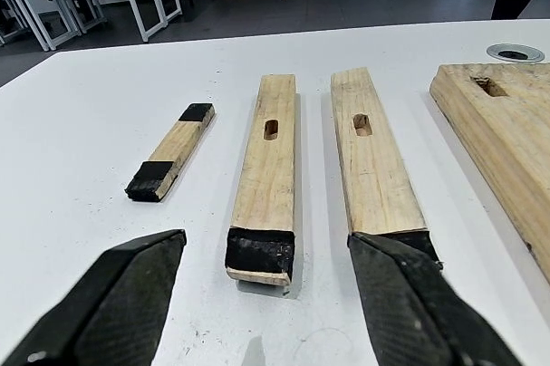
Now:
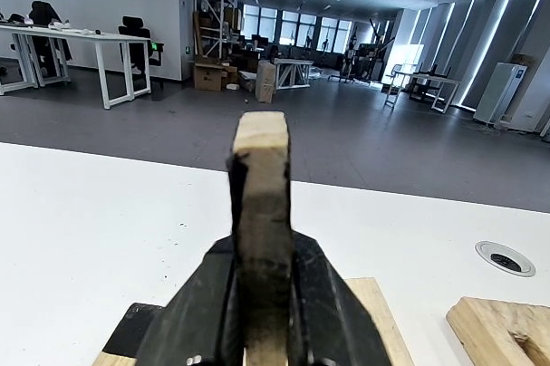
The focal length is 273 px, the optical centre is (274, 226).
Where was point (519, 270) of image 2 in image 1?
[525, 58]
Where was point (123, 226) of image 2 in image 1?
[177, 78]
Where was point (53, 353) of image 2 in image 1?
[153, 131]
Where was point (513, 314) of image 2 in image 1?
[482, 69]
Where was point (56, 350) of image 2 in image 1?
[154, 129]
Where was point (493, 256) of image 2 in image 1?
[501, 53]
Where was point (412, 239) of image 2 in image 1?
[421, 51]
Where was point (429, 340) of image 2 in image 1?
[408, 104]
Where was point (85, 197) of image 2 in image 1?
[148, 68]
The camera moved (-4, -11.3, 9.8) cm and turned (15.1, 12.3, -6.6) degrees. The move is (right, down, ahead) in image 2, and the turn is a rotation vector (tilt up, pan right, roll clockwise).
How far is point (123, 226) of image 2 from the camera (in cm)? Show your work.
Same point in image 1: (177, 78)
Lens distortion: small
Without the rotation = (177, 78) rotated by (-15.1, -12.3, 6.6) degrees = (134, 139)
Shift in y = 139 - 226 = -87 px
Pixels from centre = 139 - 226 = -87 px
Depth = (focal length × move down - pixels from centre × move ahead) / shift = (273 × (-11.3) - (-87) × 9.8) / (-87) = (-3084.9 - (-852.6)) / (-87) = -2232.3 / (-87) = 25.7 cm
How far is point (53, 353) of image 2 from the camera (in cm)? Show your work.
Same point in image 1: (153, 131)
Lens distortion: small
Without the rotation = (153, 131) rotated by (-15.1, -12.3, 6.6) degrees = (94, 183)
Shift in y = 183 - 353 = -170 px
Pixels from centre = 183 - 226 = -43 px
Depth = (focal length × move down - pixels from centre × move ahead) / shift = (273 × (-11.3) - (-43) × 9.8) / (-170) = (-3084.9 - (-421.4)) / (-170) = -2663.5 / (-170) = 15.7 cm
